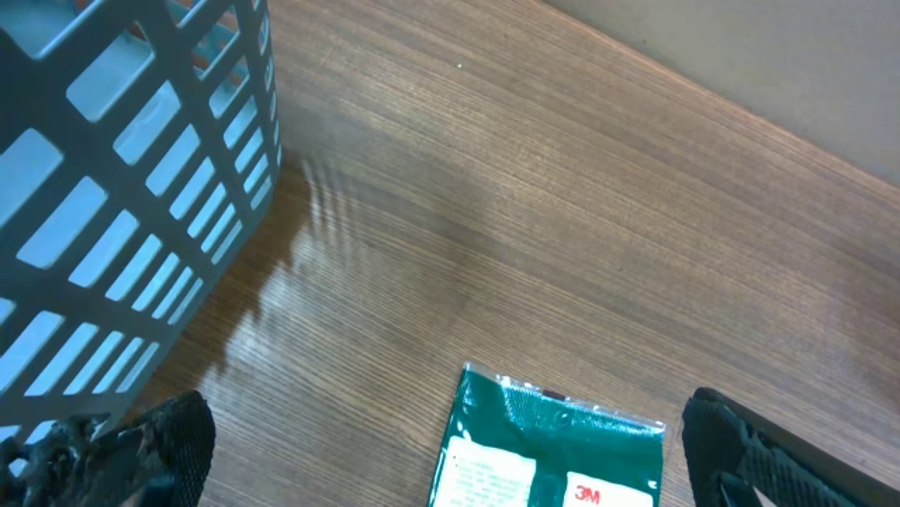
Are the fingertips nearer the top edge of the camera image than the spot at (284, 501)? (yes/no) Yes
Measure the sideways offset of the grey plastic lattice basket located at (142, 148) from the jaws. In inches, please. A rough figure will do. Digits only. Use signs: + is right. -4
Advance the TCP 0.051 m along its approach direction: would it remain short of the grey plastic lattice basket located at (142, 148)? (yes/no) Yes
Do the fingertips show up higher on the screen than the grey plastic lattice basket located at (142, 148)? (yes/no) No
